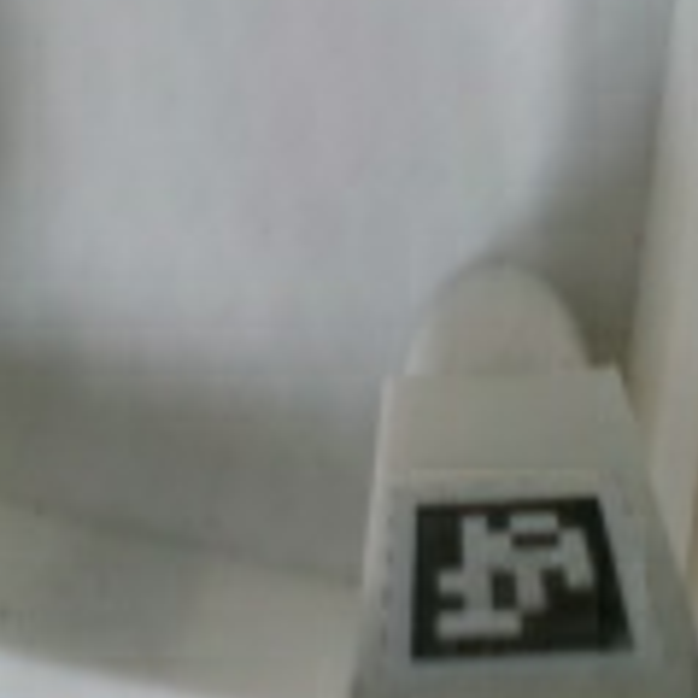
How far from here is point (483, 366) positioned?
0.139 meters

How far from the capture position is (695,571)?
0.121 m

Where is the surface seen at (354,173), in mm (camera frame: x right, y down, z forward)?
(1, -15, 145)

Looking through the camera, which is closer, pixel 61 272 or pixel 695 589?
pixel 695 589

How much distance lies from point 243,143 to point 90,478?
42 mm

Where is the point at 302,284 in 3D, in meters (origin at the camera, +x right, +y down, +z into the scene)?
(-0.007, -0.006, 0.150)

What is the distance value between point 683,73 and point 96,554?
0.103 meters

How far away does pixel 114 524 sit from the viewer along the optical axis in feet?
0.532

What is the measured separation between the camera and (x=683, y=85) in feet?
0.411

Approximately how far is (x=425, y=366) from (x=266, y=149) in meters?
0.031

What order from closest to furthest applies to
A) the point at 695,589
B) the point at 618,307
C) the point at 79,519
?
the point at 695,589 < the point at 618,307 < the point at 79,519

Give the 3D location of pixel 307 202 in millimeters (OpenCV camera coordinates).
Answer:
(-6, -13, 147)

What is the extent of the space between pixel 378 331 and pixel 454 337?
1.4cm

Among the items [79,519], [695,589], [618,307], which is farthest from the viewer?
[79,519]

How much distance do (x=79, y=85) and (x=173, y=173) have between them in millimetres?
15

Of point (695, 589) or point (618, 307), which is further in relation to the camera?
point (618, 307)

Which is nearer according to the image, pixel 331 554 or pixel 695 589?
pixel 695 589

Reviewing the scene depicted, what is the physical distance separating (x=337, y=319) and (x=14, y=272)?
51 mm

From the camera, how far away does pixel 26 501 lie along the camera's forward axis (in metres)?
0.164

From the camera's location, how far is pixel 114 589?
158mm

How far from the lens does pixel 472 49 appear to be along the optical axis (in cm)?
13.9

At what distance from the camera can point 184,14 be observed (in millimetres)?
145

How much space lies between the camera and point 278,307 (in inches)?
5.95
